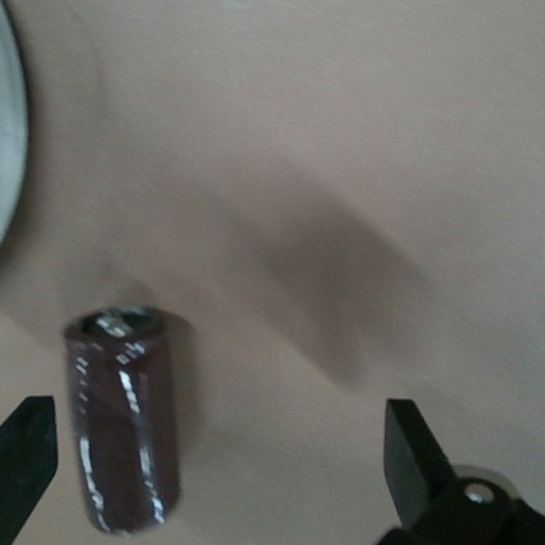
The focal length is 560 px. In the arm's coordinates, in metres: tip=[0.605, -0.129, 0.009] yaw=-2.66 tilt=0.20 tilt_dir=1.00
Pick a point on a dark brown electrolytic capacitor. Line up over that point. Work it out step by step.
Dark brown electrolytic capacitor: pixel (126, 421)
Spot straight below the gripper: (229, 408)
Offset right in the image ~ -0.024 m
Offset up in the image ~ 0.008 m (measured parallel to the ground, though from here the point appears below the landing spot)
Image right, in the arm's axes = (cos(yaw), sin(yaw)) = (cos(-2.66), sin(-2.66)) = (-0.886, -0.463)
Image up, in the arm's axes = (-sin(yaw), cos(yaw)) = (0.463, -0.886)
Move = offset right * image right + offset up * image up = -0.024 * (-0.886, -0.463) + 0.008 * (0.463, -0.886) = (0.025, 0.004) m
Goal = tip + move = (0.605, -0.129) + (0.025, 0.004) = (0.630, -0.125) m
Distance to move = sqrt(0.025**2 + 0.004**2) = 0.025 m
Lined up before the move (within 0.02 m)? 0.025 >= 0.02, so no
